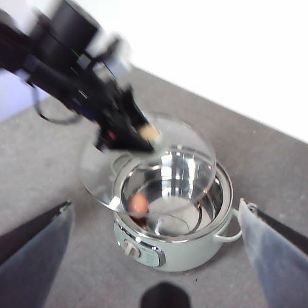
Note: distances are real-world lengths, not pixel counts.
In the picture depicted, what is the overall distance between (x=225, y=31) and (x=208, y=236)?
58.5 cm

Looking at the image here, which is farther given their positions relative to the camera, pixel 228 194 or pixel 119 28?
pixel 119 28

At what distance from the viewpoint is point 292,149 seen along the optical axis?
0.812 metres

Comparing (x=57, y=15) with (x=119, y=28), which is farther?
(x=119, y=28)

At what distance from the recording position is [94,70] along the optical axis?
441 mm

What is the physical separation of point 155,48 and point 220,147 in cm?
44.4

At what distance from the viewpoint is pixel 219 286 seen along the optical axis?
566 millimetres

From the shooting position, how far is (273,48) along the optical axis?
2.452 feet

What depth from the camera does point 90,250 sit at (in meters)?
0.624

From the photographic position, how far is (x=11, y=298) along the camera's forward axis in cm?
8.4

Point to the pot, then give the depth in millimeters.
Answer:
[176,250], 503 millimeters

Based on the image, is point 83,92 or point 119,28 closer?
point 83,92

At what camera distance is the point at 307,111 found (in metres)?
0.781

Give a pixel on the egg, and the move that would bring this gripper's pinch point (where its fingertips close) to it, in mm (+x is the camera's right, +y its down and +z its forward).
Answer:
(137, 203), offset (-38, 80, 479)

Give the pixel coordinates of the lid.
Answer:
(162, 160)

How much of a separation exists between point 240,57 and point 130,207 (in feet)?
1.762

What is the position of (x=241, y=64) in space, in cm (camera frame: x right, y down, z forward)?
(25.4, -26.0, 83.3)

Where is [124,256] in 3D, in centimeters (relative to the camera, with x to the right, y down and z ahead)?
(-6.1, 21.6, 61.3)

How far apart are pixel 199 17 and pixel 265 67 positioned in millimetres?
239

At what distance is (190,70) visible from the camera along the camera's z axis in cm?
97.4
